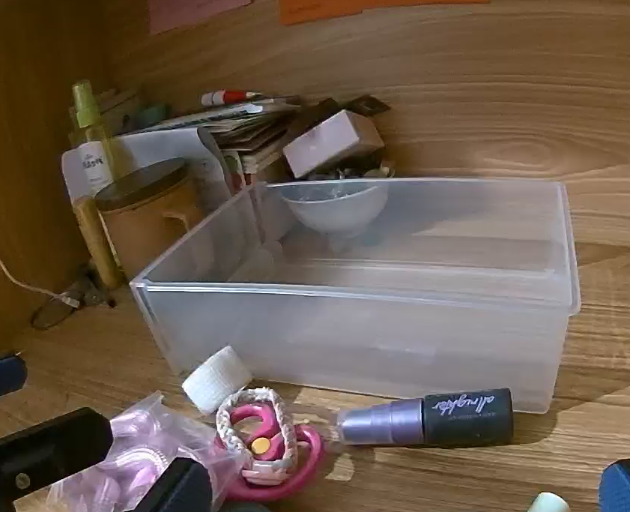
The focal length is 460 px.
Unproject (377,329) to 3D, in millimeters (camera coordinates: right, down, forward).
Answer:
(31, 36, 224)

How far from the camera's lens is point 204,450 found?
0.663 feet

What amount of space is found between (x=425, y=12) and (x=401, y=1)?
0.025m

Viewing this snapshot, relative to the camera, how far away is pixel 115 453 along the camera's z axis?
0.670ft

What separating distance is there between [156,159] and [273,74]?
15.5cm

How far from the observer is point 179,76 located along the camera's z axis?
0.523 meters

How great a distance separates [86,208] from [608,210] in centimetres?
52.0

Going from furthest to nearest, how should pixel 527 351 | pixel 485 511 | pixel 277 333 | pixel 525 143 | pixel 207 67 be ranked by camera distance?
pixel 207 67
pixel 525 143
pixel 277 333
pixel 527 351
pixel 485 511

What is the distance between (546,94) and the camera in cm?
37.0

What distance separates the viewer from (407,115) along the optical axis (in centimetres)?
43.9

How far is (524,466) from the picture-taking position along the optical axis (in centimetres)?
18.6

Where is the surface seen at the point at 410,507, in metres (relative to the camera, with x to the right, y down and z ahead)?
(0.041, 0.114, 0.185)

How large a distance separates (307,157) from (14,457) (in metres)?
0.356

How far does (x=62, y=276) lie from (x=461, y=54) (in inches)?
19.65

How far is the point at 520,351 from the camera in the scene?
0.646 feet

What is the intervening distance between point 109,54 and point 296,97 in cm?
29.0

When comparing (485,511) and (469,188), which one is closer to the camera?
(485,511)

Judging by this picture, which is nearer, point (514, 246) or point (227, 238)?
point (514, 246)

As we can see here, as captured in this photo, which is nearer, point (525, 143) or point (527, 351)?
point (527, 351)

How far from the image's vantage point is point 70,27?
0.479 m

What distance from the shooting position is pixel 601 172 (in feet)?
1.231

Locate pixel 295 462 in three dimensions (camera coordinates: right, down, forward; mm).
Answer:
(-12, 95, 201)

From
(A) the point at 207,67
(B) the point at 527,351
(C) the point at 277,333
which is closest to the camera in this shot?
(B) the point at 527,351
